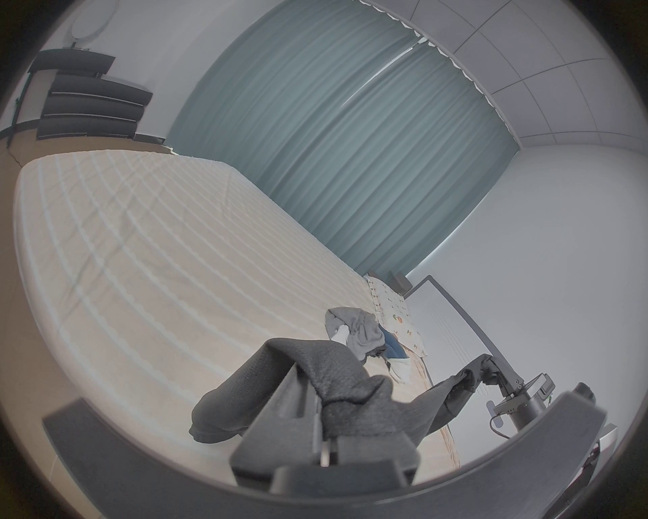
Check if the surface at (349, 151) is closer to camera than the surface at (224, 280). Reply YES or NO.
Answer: NO
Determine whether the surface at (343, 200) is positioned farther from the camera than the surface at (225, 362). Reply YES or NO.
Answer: YES
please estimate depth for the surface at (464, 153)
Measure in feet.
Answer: 4.3 ft
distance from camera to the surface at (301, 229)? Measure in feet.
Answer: 4.5 ft
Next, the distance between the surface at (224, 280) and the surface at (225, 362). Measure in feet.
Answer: 0.8 ft
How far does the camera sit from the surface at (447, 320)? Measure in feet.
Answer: 3.4 ft
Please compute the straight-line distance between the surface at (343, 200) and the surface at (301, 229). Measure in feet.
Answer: 1.8 ft
